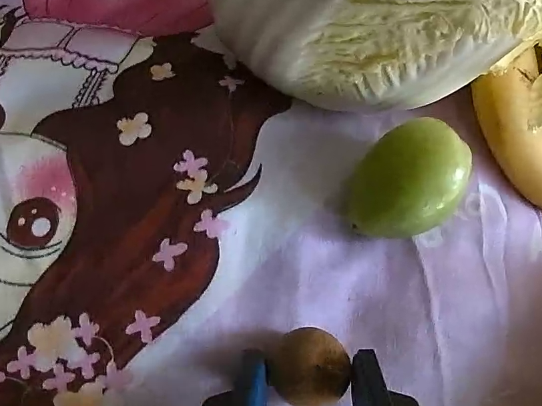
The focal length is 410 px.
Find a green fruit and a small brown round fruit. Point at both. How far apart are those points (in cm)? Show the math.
Green fruit: at (408, 183), depth ≈ 13.2 cm
Small brown round fruit: at (308, 366), depth ≈ 11.4 cm
Offset across the image ≈ 6.5 cm
Depth offset = 13.2 − 11.4 = 1.8 cm
Distance = √(offset across the image² + depth offset²) = √(6.5² + 1.8²) = 6.7 cm
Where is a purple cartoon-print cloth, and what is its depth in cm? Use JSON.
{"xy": [45, 210], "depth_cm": 11.6}
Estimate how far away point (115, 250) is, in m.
0.121
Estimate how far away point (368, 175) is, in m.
0.139
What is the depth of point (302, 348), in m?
0.117
